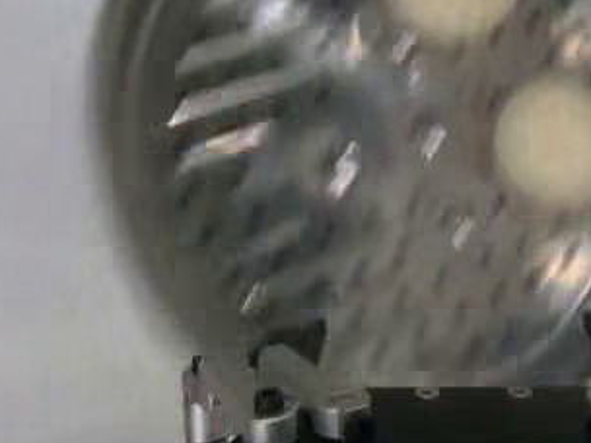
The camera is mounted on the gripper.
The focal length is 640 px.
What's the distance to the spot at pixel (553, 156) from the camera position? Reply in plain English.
In camera coordinates, the spot at pixel (553, 156) has a depth of 31.7 centimeters.

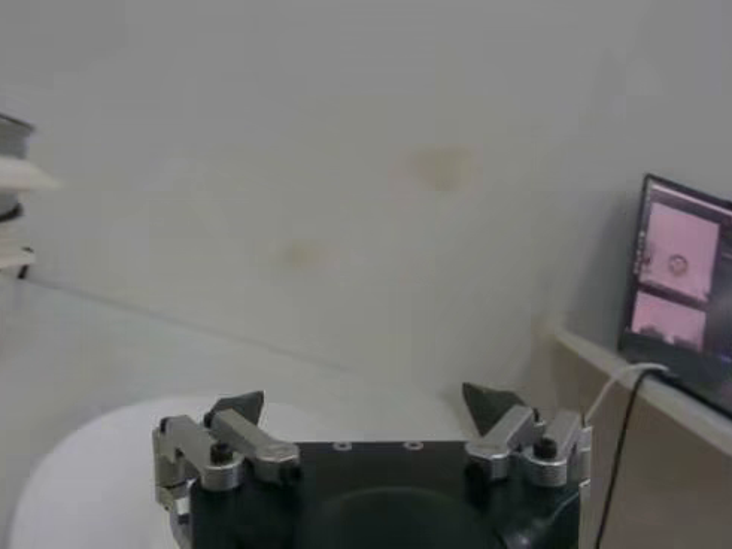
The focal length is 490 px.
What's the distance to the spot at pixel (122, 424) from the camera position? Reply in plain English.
In camera coordinates, the spot at pixel (122, 424) has a depth of 38.4 centimeters.

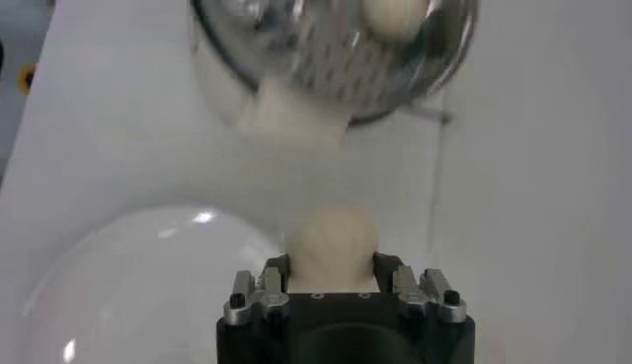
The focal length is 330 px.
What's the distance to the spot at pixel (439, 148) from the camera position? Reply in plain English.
In camera coordinates, the spot at pixel (439, 148) has a depth of 58.6 centimeters.

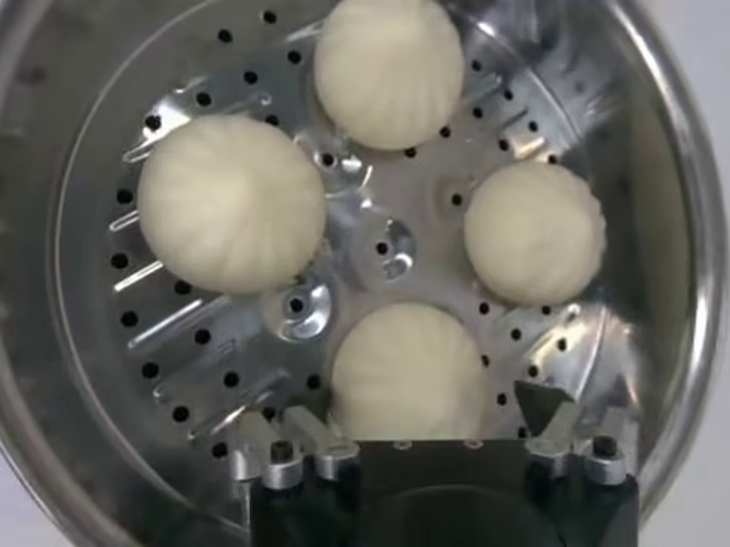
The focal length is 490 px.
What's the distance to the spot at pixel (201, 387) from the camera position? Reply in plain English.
In camera coordinates, the spot at pixel (201, 387) has a depth of 22.0 centimeters.

